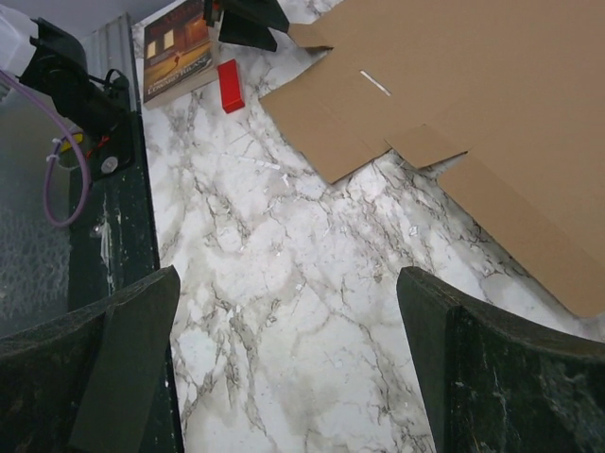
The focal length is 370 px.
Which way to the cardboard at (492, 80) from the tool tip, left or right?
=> Right for the cardboard at (492, 80).
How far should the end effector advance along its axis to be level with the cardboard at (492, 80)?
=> That'd be 11.4 in.
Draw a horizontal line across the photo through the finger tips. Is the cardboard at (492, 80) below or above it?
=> In the photo, the cardboard at (492, 80) is above the finger tips.
